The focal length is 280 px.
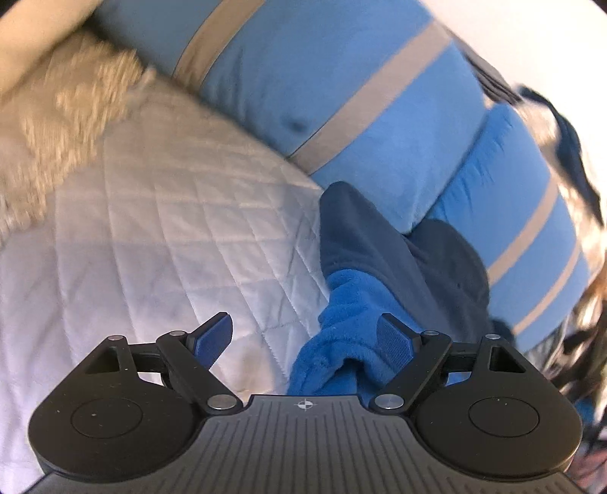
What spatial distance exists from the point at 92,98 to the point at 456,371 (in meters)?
0.353

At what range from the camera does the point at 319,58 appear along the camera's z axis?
0.263 m

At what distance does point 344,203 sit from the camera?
0.290 metres

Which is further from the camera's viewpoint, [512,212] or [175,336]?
[512,212]

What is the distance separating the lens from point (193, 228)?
8.55 inches

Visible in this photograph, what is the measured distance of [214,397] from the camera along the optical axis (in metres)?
0.061

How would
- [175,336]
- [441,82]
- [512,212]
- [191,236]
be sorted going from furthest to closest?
[512,212] > [441,82] > [191,236] > [175,336]

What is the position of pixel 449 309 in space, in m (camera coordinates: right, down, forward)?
(0.207, 0.084, 0.359)

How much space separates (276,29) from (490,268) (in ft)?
1.614

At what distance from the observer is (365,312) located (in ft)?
0.649

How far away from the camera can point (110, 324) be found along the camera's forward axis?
134 millimetres

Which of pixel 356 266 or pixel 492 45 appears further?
pixel 492 45

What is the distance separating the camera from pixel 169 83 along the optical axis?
0.913 ft

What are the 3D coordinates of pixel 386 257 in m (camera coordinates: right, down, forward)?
(0.079, 0.007, 0.265)

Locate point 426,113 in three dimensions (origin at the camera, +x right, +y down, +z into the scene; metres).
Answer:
(0.158, -0.178, 0.309)

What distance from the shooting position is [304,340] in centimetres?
22.1

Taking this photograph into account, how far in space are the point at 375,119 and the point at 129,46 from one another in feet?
1.066

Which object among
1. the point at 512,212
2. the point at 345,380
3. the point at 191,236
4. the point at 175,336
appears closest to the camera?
the point at 175,336

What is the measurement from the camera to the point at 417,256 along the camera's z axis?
0.372 m

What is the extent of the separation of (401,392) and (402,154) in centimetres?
33.0

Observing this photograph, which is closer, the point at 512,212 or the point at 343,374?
the point at 343,374

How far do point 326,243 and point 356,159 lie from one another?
13.7cm

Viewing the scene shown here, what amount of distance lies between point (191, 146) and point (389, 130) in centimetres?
23.4
